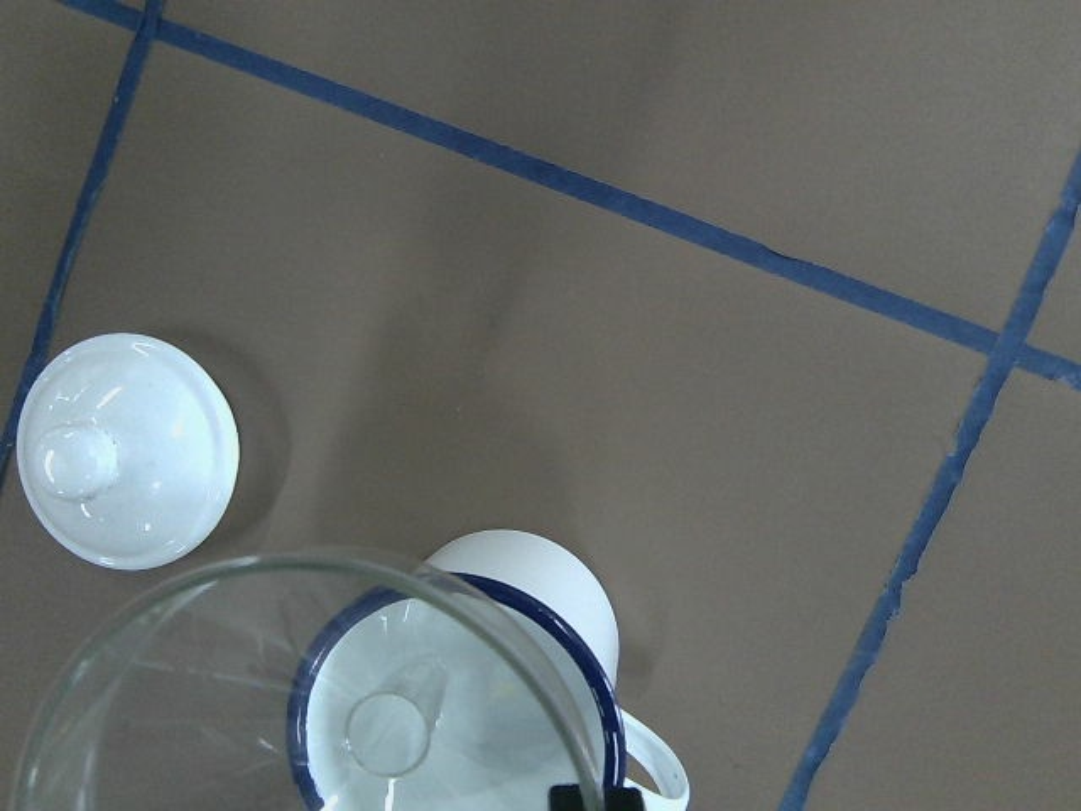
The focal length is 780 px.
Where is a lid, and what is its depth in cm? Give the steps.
Pixel: (129, 446)
Opposite edges: (127, 335), (127, 568)
Span in the image = 568 - 335 = 233 px
True span: about 10.6 cm
Distance = focal length * true span / span in the image = 780 * 10.6 / 233 = 35.5 cm
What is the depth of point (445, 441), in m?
0.349
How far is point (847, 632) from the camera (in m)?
0.328
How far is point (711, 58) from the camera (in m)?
0.321
